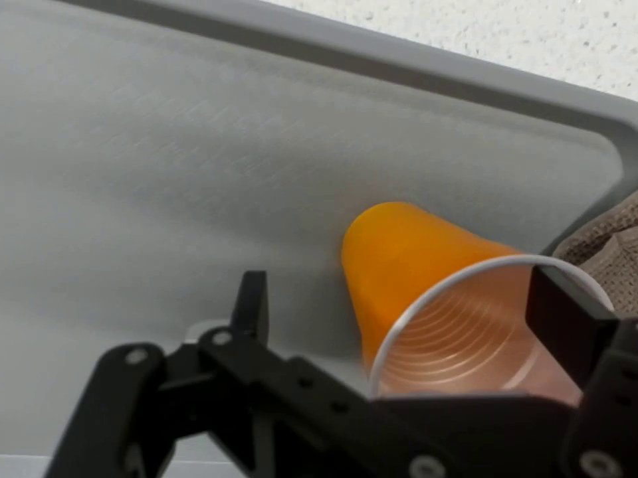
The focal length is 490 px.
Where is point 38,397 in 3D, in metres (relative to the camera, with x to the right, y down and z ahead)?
(-0.171, 0.097, 0.292)

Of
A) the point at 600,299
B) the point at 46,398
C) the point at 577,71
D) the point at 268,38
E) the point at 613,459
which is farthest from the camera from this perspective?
the point at 46,398

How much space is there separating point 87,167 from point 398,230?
0.512ft

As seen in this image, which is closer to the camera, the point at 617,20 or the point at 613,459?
the point at 613,459

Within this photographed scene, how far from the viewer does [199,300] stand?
283 millimetres

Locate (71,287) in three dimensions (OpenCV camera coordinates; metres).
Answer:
(-0.137, 0.027, 0.266)

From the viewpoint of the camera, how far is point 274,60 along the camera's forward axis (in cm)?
23.4

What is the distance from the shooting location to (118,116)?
0.233 m

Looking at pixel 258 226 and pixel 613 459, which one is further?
pixel 258 226

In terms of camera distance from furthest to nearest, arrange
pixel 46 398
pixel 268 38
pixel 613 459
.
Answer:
pixel 46 398 → pixel 268 38 → pixel 613 459

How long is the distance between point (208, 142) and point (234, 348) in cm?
15.7

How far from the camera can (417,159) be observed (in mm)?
268

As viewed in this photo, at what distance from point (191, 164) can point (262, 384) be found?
0.179 meters

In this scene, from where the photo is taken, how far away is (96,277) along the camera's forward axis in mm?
266

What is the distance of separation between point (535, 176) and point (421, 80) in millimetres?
92

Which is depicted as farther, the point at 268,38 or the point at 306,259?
the point at 306,259

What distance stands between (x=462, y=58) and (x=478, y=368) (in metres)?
0.151

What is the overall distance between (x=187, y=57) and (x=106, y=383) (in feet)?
0.569

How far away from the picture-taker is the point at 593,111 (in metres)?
0.263

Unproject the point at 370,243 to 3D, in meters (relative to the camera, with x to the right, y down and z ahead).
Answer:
(0.024, 0.002, 0.234)

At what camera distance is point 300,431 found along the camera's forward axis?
0.085 metres

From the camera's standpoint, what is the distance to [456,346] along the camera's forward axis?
0.202 metres

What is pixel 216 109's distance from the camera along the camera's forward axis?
9.42 inches
